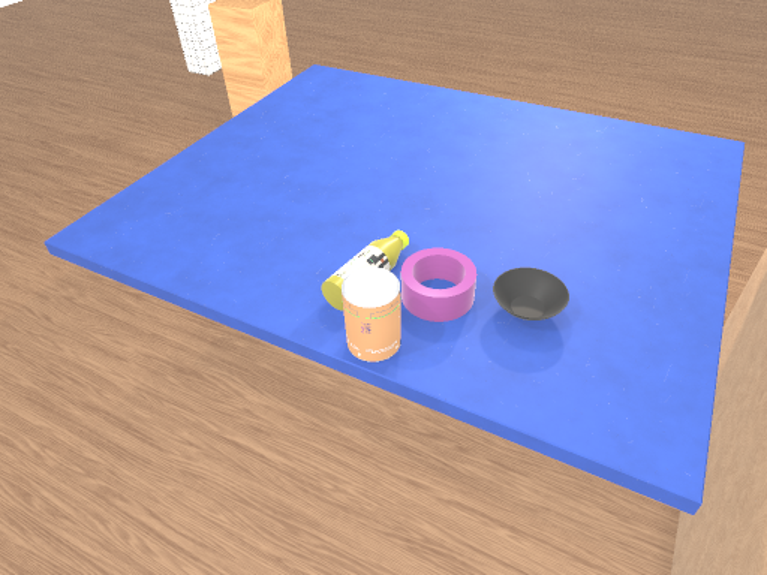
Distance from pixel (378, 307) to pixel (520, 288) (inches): 10.2 inches
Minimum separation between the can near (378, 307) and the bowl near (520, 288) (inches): 5.5 inches
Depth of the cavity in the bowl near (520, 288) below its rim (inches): 1.2 inches
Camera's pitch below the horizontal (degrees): 43 deg
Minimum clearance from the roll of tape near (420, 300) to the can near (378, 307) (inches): 1.6 inches
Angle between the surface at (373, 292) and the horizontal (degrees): 0 deg
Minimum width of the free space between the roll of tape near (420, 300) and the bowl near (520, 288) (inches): 1.0 inches
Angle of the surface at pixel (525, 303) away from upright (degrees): 88 deg
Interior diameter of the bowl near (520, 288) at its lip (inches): 4.0 inches
